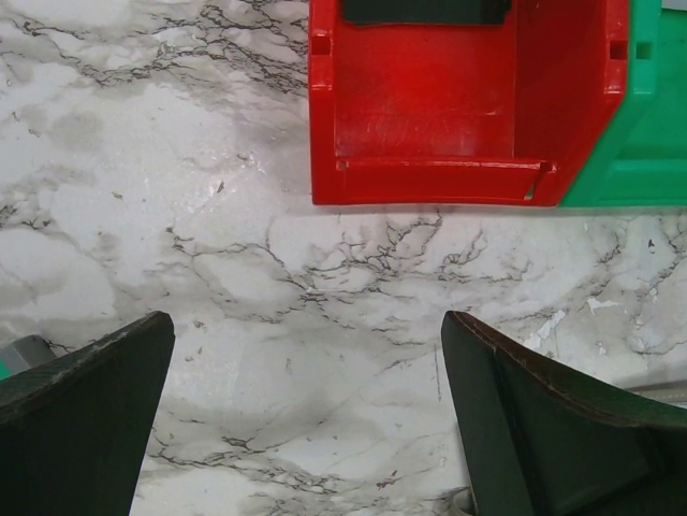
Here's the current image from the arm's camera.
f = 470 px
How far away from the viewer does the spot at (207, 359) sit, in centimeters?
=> Around 25 cm.
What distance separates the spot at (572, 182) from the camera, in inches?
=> The camera is 8 in from the spot at (572, 182).
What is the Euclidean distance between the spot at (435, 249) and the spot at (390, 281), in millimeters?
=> ~30 mm
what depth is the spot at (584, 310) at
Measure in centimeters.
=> Around 26 cm.
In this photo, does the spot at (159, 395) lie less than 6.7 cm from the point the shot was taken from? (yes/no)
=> No.
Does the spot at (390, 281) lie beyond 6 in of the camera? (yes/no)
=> Yes.
